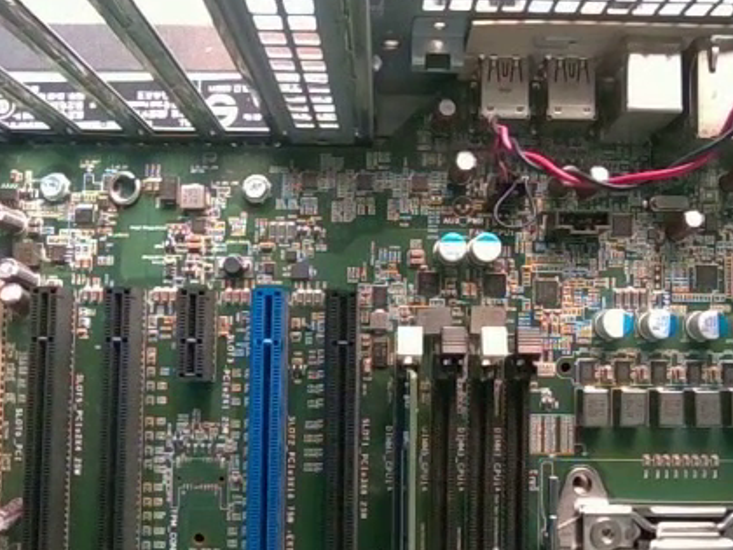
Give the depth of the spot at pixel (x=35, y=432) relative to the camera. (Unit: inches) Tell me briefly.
7.3 inches from the camera.
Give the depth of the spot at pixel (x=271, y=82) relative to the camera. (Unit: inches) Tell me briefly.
6.2 inches from the camera.
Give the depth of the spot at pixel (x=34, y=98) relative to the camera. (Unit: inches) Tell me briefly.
6.9 inches from the camera.
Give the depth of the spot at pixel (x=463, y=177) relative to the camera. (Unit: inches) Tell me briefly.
7.6 inches from the camera.
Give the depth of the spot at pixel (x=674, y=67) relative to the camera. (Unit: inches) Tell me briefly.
6.8 inches from the camera.
